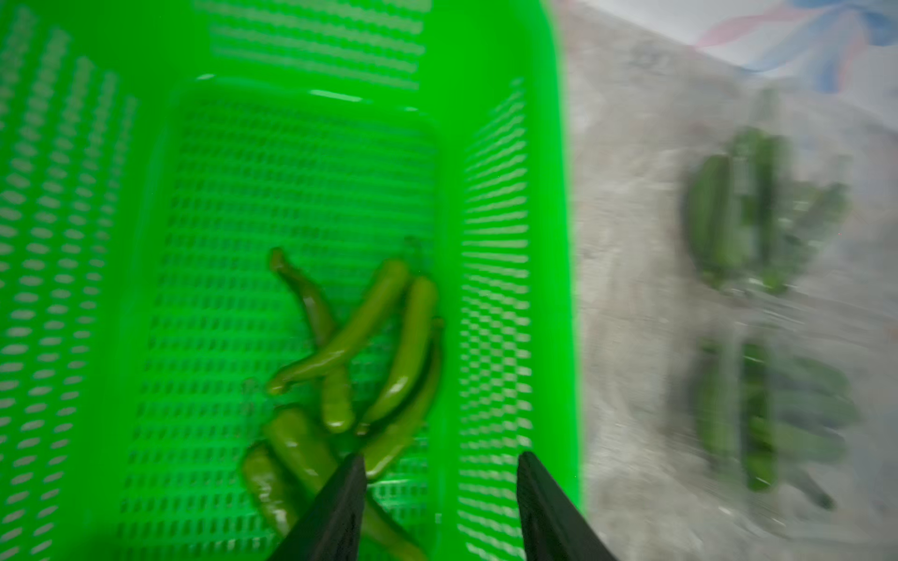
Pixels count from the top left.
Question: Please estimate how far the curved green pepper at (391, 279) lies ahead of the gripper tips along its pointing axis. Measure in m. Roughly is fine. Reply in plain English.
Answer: Only counting the approach direction, the curved green pepper at (391, 279) is forward of the fingertip plane by 0.11 m.

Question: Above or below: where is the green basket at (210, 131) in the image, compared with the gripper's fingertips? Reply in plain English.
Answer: In the image, the green basket at (210, 131) is above the gripper's fingertips.

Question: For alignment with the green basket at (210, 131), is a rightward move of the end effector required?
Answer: no

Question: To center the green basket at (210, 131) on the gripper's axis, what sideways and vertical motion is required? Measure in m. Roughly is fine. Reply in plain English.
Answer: The in-plane displacement from the gripper axis to the green basket at (210, 131) amounts to 0.15 m left and 0.08 m up.

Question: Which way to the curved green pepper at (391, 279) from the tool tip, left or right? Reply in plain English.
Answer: With respect to the fingers, the curved green pepper at (391, 279) is located on the left.

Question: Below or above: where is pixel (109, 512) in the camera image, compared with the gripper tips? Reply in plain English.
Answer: Pixel (109, 512) appears below the gripper tips in the camera image.

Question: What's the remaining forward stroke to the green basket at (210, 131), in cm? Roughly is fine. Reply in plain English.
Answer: To be level with the green basket at (210, 131), the gripper must still advance 17 cm.

